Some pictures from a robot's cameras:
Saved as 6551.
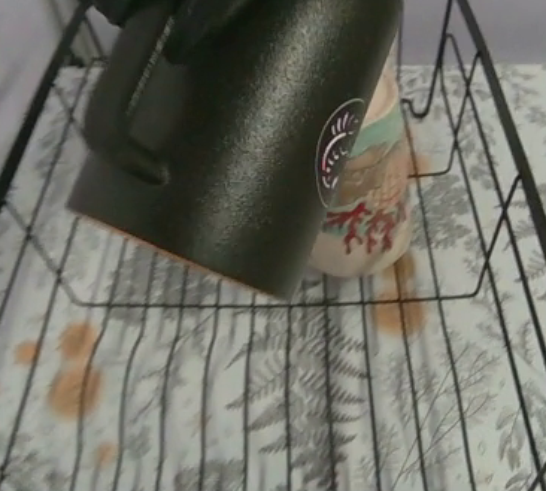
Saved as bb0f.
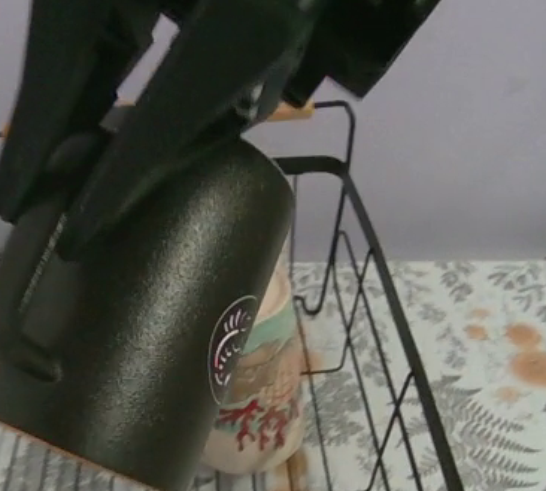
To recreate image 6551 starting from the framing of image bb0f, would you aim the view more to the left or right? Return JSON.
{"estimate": "left"}
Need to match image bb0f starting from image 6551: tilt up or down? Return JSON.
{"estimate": "up"}
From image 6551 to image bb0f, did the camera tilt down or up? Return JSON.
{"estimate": "up"}
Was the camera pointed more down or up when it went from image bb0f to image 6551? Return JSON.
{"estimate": "down"}
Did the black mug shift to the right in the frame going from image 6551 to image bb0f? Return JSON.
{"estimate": "no"}
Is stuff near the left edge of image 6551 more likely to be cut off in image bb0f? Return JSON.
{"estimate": "yes"}
